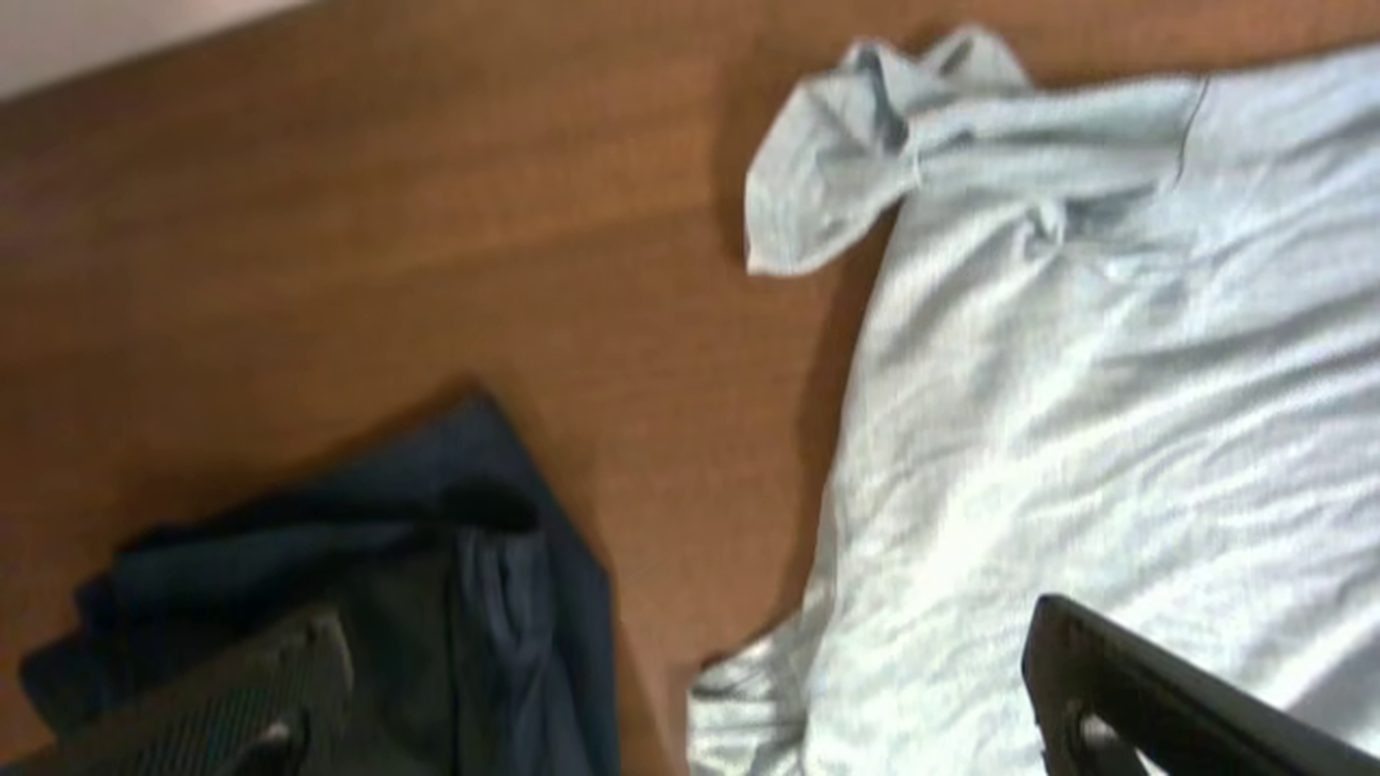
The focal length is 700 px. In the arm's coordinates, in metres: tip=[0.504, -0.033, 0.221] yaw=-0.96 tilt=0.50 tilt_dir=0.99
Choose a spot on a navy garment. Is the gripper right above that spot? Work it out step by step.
Navy garment: pixel (438, 503)
Spot straight below the gripper: (791, 469)
Gap right in the image ~ -0.165 m
Gap up in the image ~ -0.018 m
Image right, in the arm's axes = (cos(yaw), sin(yaw)) = (cos(-0.96), sin(-0.96)) = (0.574, -0.819)
Image up, in the arm's axes = (-sin(yaw), cos(yaw)) = (0.819, 0.574)
Move = gap right * image right + gap up * image up = -0.165 * (0.574, -0.819) + (-0.018) * (0.819, 0.574) = (-0.109, 0.125) m
Target = tip + move = (0.504, -0.033) + (-0.109, 0.125) = (0.395, 0.092) m
Length of the move = sqrt((-0.109)**2 + 0.125**2) = 0.166 m
Lined up (within 0.02 m)? 0.166 >= 0.02, so no
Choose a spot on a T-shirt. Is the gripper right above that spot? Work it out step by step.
T-shirt: pixel (1109, 434)
Spot straight below the gripper: (791, 469)
Gap right in the image ~ 0.132 m
Gap up in the image ~ 0.018 m
Image right, in the arm's axes = (cos(yaw), sin(yaw)) = (cos(-0.96), sin(-0.96)) = (0.574, -0.819)
Image up, in the arm's axes = (-sin(yaw), cos(yaw)) = (0.819, 0.574)
Move = gap right * image right + gap up * image up = 0.132 * (0.574, -0.819) + 0.018 * (0.819, 0.574) = (0.091, -0.098) m
Target = tip + move = (0.504, -0.033) + (0.091, -0.098) = (0.595, -0.131) m
Length of the move = sqrt(0.091**2 + (-0.098)**2) = 0.134 m
Lined up (within 0.02 m)? 0.134 >= 0.02, so no
